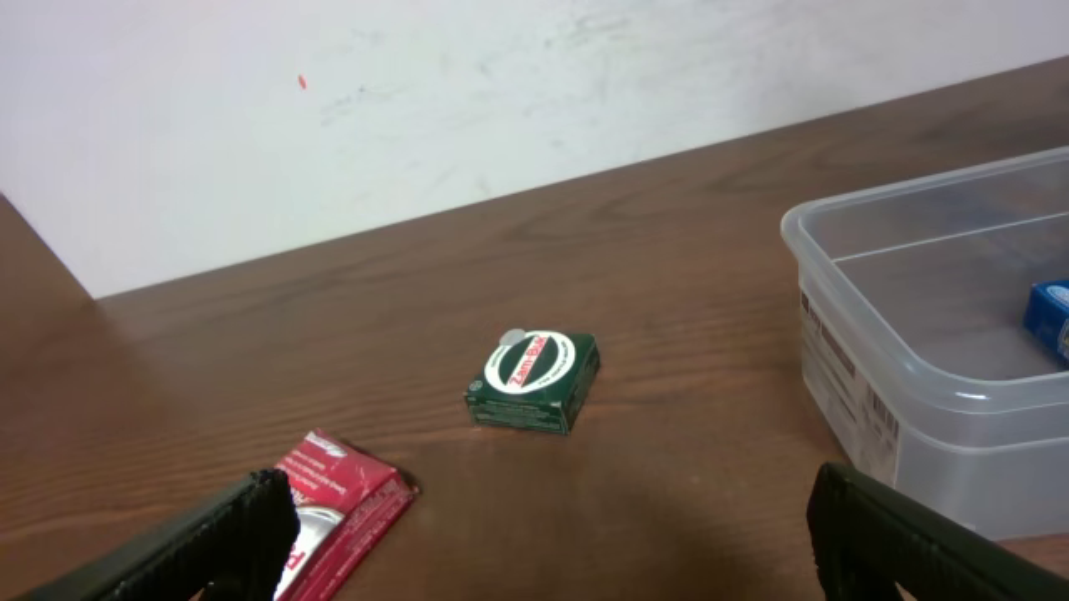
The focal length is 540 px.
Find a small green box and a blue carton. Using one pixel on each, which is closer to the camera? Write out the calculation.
Small green box: at (528, 389), depth ≈ 31.1 cm
Blue carton: at (1044, 309), depth ≈ 26.2 cm
Depths: 26.2 < 31.1
Closer: blue carton
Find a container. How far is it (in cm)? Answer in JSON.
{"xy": [926, 251], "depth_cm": 27.0}
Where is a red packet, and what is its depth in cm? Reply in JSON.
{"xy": [354, 494], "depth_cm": 26.9}
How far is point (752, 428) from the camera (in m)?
0.285
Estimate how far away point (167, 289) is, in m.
0.631
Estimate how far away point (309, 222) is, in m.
0.622
